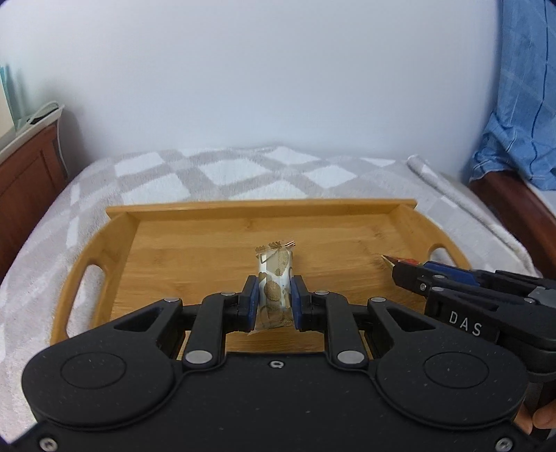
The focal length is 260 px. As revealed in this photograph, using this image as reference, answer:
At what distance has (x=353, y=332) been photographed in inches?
2.81

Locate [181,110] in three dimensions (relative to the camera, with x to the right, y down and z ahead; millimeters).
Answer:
(-181, -208, 443)

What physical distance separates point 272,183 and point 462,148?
505 millimetres

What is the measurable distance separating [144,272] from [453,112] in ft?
2.10

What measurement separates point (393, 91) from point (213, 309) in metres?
0.51

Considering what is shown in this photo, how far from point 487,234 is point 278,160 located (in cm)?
37.9

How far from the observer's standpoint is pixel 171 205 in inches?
10.58

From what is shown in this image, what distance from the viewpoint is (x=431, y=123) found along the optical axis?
0.47 m

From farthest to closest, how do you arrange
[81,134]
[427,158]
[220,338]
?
[427,158] → [81,134] → [220,338]

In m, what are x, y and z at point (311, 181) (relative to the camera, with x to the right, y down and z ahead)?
(0.054, -0.056, 0.384)

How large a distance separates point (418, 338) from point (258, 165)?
0.38 meters

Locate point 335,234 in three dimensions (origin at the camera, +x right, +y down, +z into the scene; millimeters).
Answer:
(63, 17, 271)

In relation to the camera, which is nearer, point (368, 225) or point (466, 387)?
point (466, 387)

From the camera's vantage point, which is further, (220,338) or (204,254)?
(204,254)

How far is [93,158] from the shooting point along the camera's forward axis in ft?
1.58

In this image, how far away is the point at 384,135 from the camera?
494 millimetres

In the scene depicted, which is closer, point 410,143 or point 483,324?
point 483,324

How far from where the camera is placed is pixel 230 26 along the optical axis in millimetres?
347

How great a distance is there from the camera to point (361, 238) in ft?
0.88

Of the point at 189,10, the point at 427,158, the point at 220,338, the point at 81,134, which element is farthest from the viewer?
the point at 427,158

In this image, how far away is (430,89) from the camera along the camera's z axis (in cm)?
41.8

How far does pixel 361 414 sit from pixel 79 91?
626 mm

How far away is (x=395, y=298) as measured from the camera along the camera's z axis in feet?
0.68
